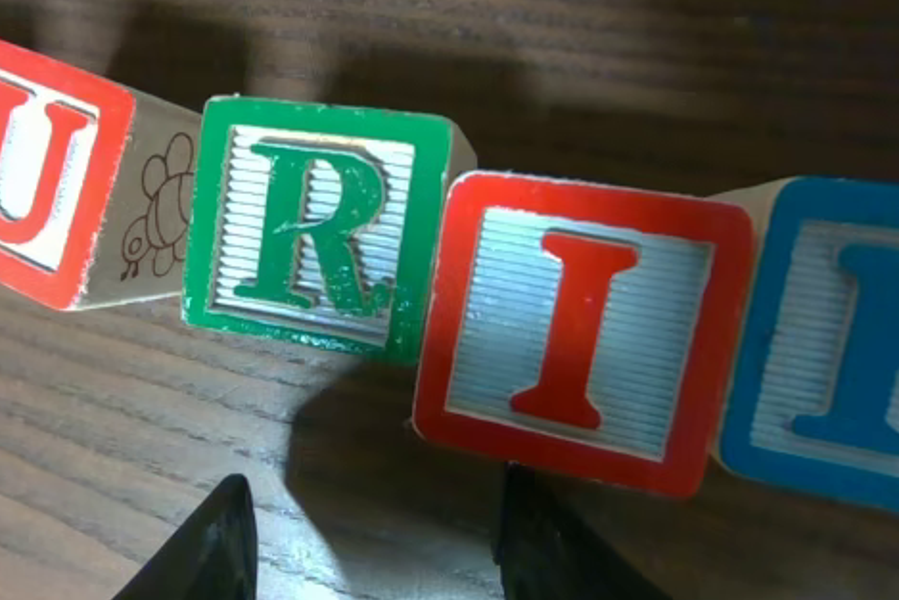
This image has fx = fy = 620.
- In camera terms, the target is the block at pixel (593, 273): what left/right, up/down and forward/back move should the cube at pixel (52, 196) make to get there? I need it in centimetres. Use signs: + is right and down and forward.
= 6.3, 1.1, -1.6
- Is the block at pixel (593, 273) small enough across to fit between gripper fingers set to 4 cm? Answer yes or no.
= Yes
